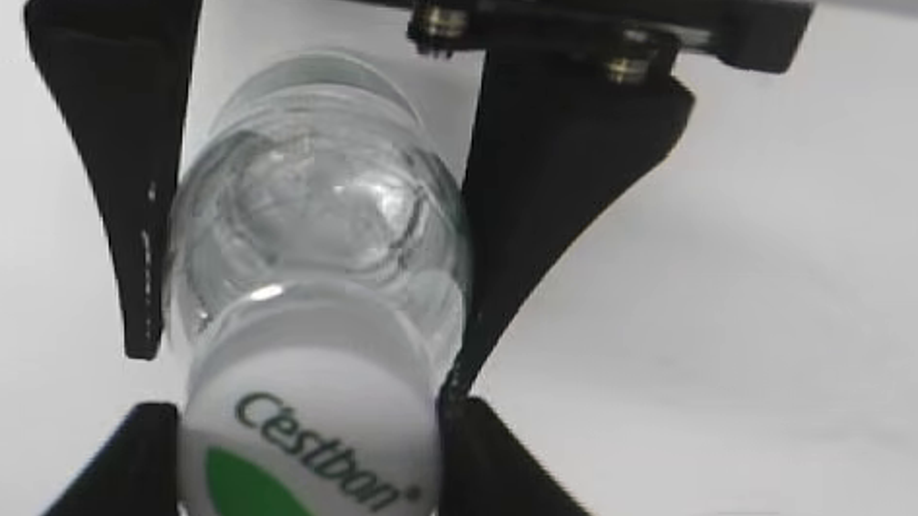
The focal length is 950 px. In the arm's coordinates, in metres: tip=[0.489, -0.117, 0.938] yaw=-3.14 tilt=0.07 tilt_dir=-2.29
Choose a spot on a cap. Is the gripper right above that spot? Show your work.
Cap: at (309, 482)
Spot straight below the gripper: (309, 474)
Offset right in the image ≈ -0.001 m
Offset up in the image ≈ 0.009 m
Image right, in the arm's axes = (cos(yaw), sin(yaw)) = (cos(-3.14), sin(-3.14)) = (-1.000, -0.002)
Image up, in the arm's axes = (-sin(yaw), cos(yaw)) = (0.002, -1.000)
Move = offset right · image right + offset up · image up = -0.001 · (-1.000, -0.002) + 0.009 · (0.002, -1.000) = (0.001, -0.009) m
Target = tip + move = (0.489, -0.117) + (0.001, -0.009) = (0.490, -0.126) m
Length of the move = √(0.001² + (-0.009)²) = 0.009 m
Lined up (within 0.02 m)? 0.009 < 0.02, so yes
